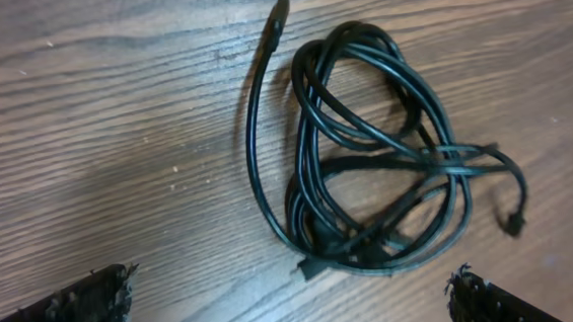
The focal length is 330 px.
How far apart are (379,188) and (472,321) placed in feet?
0.478

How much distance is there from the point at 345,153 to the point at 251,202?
0.069 metres

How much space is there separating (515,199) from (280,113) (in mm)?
203

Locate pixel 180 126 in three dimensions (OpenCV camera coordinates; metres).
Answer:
(-0.061, -0.020, 0.191)

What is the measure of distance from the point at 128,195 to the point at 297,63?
0.121 meters

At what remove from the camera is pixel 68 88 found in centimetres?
17.6

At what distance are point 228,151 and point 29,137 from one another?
0.336 ft

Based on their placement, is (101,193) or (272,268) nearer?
(101,193)

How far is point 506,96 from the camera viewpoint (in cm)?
24.3

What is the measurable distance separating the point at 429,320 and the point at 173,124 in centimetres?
23.6

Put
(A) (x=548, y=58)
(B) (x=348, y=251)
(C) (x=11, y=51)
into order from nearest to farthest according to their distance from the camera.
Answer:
(C) (x=11, y=51), (B) (x=348, y=251), (A) (x=548, y=58)

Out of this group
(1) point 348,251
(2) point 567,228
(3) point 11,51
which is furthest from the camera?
(2) point 567,228

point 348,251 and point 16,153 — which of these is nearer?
point 16,153

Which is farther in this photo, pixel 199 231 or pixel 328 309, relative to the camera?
pixel 328 309

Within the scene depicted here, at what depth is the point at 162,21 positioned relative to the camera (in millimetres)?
183

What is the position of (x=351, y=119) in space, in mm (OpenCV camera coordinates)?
(33, -21, 167)

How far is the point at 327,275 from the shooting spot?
0.224 meters

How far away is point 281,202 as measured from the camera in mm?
210

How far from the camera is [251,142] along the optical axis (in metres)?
0.193

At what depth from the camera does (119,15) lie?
6.98 inches

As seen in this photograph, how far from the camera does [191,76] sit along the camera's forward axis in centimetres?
18.9

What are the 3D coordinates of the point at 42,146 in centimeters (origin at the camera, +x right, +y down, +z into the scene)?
(-12.9, -0.8, 17.6)

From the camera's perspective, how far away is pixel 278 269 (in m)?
0.215
